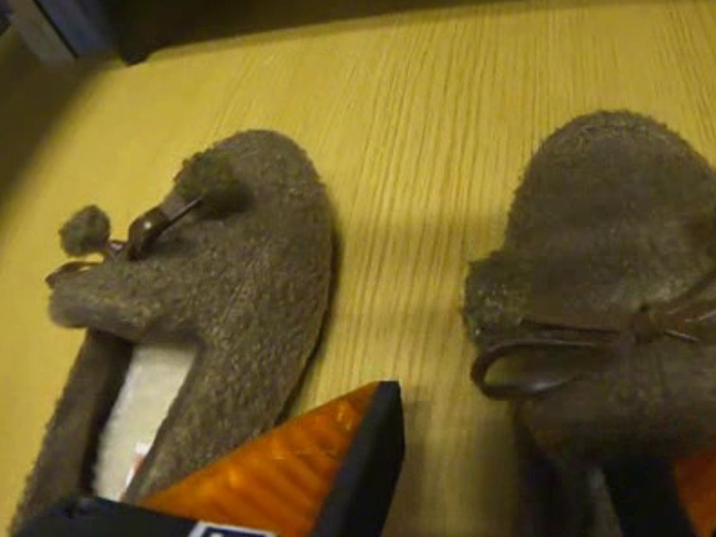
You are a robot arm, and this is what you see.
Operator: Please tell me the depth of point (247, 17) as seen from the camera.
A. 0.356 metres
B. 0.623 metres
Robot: A. 0.356 metres
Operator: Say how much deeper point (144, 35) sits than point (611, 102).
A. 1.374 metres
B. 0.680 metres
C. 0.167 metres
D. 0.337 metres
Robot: C. 0.167 metres
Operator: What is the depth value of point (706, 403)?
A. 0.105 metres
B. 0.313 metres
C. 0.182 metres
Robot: A. 0.105 metres
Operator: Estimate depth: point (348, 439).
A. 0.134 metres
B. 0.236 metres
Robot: A. 0.134 metres
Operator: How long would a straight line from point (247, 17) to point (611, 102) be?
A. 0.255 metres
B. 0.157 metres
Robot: A. 0.255 metres
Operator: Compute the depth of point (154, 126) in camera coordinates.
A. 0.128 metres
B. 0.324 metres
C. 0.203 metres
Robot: B. 0.324 metres
